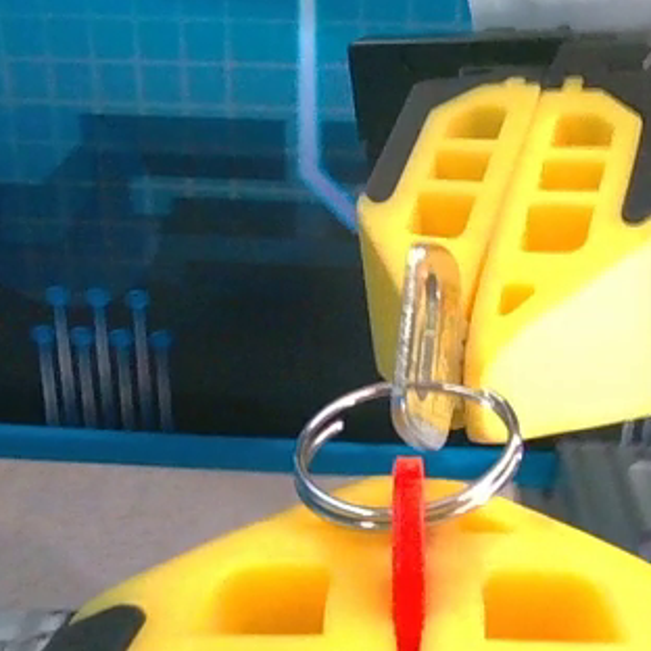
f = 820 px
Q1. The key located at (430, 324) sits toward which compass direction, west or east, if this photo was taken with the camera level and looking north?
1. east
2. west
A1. 1

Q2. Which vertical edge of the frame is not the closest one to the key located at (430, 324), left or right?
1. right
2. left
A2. 2

